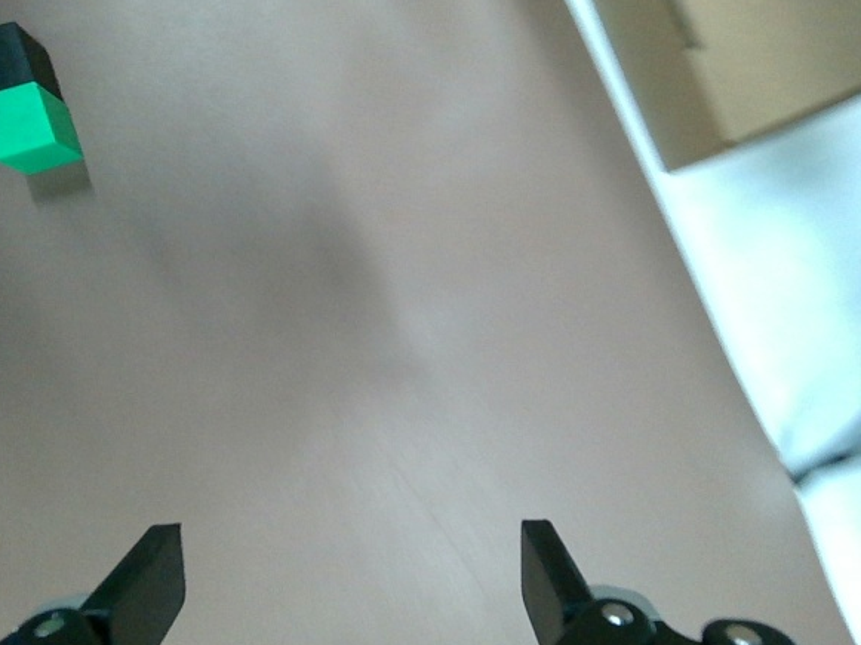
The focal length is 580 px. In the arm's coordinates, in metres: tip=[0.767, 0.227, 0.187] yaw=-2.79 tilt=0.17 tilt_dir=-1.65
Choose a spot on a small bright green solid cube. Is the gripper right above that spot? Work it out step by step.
Small bright green solid cube: pixel (25, 123)
Where the gripper would land: (348, 433)
Error right in the picture ≈ -0.170 m
Error up in the picture ≈ 0.175 m
Picture right, in the arm's axes = (cos(yaw), sin(yaw)) = (cos(-2.79), sin(-2.79)) = (-0.939, -0.344)
Picture up, in the arm's axes = (-sin(yaw), cos(yaw)) = (0.344, -0.939)
Move = error right × picture right + error up × picture up = -0.170 × (-0.939, -0.344) + 0.175 × (0.344, -0.939) = (0.220, -0.106) m
Target = tip + move = (0.767, 0.227) + (0.220, -0.106) = (0.987, 0.121) m
Length of the move = √(0.220² + (-0.106)²) = 0.244 m
Lined up (within 0.02 m)? 0.244 ≥ 0.02, so no
